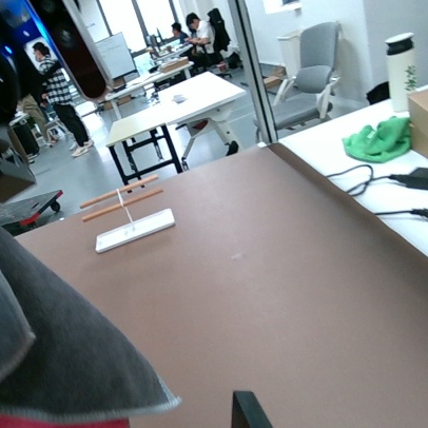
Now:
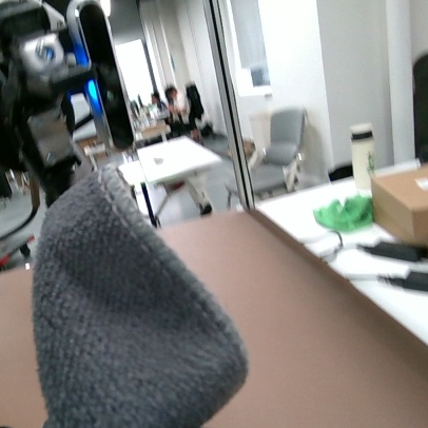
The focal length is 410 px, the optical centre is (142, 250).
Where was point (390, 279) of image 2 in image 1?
[426, 213]
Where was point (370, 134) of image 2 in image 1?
[410, 45]
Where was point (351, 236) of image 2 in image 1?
[384, 166]
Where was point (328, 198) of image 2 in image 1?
[360, 124]
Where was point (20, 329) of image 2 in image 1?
hidden
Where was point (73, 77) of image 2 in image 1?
moved
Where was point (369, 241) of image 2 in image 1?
[404, 171]
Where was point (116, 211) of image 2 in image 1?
moved
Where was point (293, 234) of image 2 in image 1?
[319, 169]
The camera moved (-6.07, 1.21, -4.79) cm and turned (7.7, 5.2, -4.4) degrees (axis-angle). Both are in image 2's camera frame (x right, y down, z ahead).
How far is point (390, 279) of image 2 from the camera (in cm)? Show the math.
In image 1: (426, 213)
Lens distortion: small
Corrected for the turn = (426, 213) rotated by (-7.7, -5.2, 4.4) degrees = (374, 288)
Shift in x = 374 - 390 = -16 px
Pixels from centre = 374 - 142 = 232 px
Depth = (focal length × move right - pixels from centre × move ahead) / shift = (410 × (-6.07) - 232 × (-4.79)) / (-16) = (-2488.7 - (-1111.28)) / (-16) = -1377.42 / (-16) = 86.1 cm
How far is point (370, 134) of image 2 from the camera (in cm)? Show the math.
In image 1: (410, 45)
Lens distortion: small
Corrected for the turn = (410, 45) rotated by (-7.7, -5.2, 4.4) degrees = (359, 136)
Shift in x = 359 - 370 = -11 px
Pixels from centre = 359 - 142 = 217 px
Depth = (focal length × move right - pixels from centre × move ahead) / shift = (410 × (-6.07) - 217 × (-4.79)) / (-11) = (-2488.7 - (-1039.43)) / (-11) = -1449.27 / (-11) = 131.8 cm
